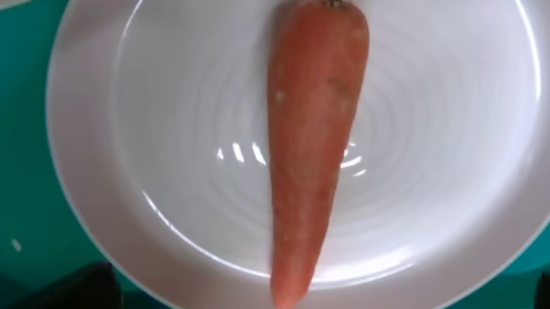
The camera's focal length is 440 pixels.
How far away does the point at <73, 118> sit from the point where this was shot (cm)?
About 14.9 centimetres.
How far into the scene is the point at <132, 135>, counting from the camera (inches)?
Somewhere near 6.4 inches.
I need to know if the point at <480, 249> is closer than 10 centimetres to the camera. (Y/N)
N
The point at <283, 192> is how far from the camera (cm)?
Around 16.0 centimetres.
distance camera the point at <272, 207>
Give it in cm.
Roughly 17.4 centimetres from the viewpoint.
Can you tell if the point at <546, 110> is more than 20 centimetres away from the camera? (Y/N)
N
